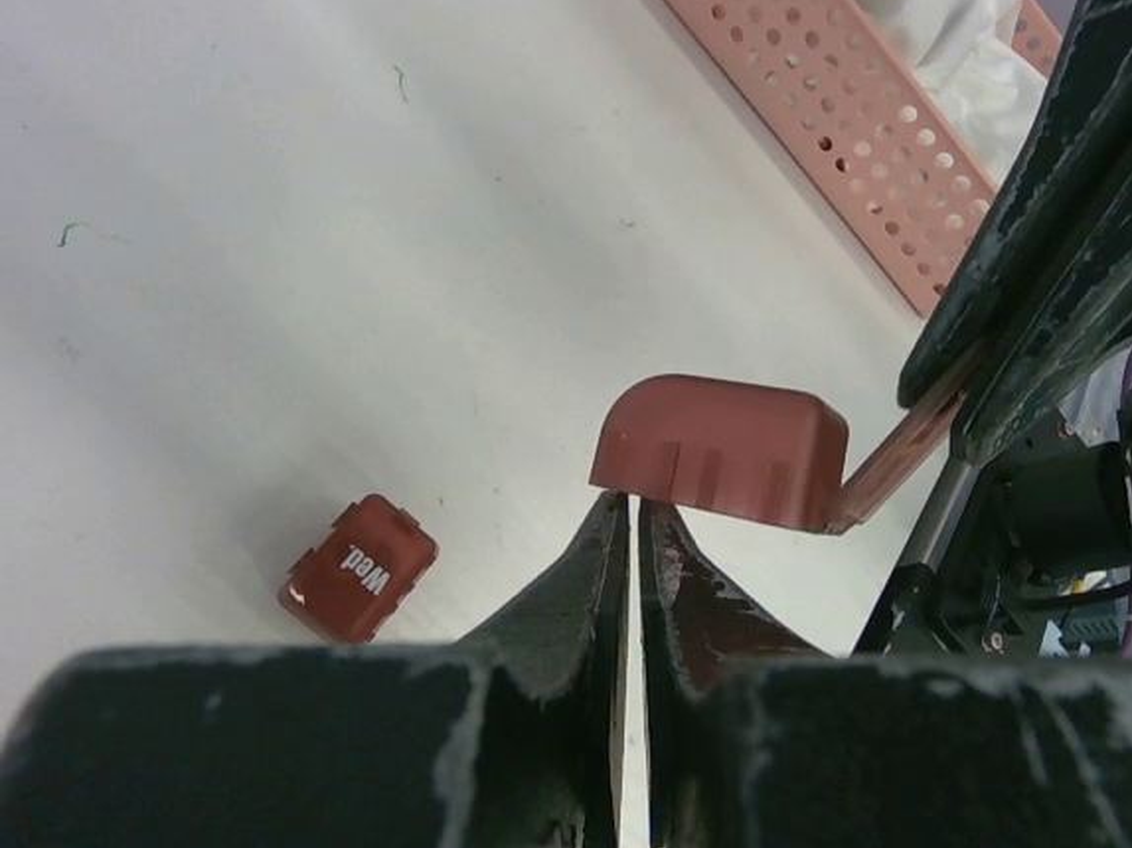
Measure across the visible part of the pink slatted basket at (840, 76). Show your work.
Physical size ≈ 7.7 cm
Edge pixels: (774, 131), (884, 41)
Apparent size = sqrt((884 - 774)^2 + (131 - 41)^2) = 142 px
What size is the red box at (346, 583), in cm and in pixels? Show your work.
Physical size ≈ 3.9 cm
Edge pixels: (312, 627), (404, 513)
Apparent size = sqrt((404 - 312)^2 + (627 - 513)^2) = 146 px
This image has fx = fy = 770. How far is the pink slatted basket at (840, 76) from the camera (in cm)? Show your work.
Distance from the camera = focal length * physical size / apparent size = 770 * 7.7 / 142 = 41.8 cm
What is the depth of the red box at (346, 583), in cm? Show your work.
Distance from the camera = focal length * physical size / apparent size = 770 * 3.9 / 146 = 20.6 cm
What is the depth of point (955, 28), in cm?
40.9
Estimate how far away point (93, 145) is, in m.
0.237
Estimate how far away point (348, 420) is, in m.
0.252
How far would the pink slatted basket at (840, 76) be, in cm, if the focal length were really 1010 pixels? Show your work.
Distance from the camera = focal length * physical size / apparent size = 1010 * 7.7 / 142 = 54.8 cm
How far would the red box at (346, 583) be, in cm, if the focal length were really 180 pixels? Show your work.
Distance from the camera = focal length * physical size / apparent size = 180 * 3.9 / 146 = 4.8 cm
